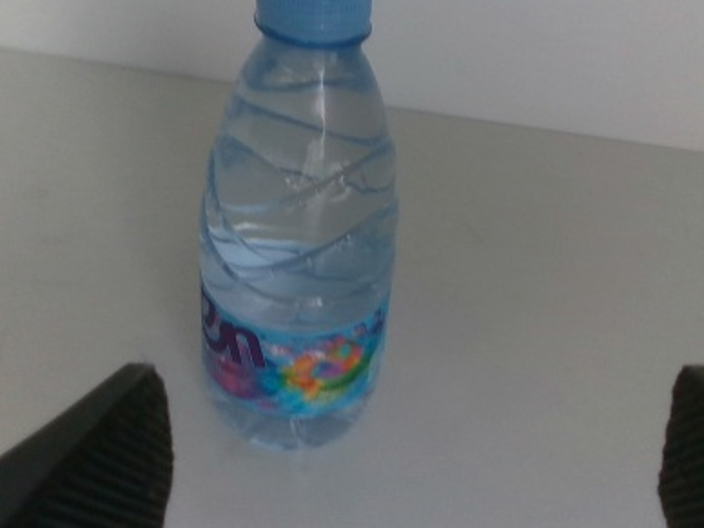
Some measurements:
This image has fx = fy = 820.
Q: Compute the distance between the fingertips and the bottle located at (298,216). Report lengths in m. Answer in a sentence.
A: The straight-line distance between the gripper tips and the bottle located at (298,216) is 0.129m.
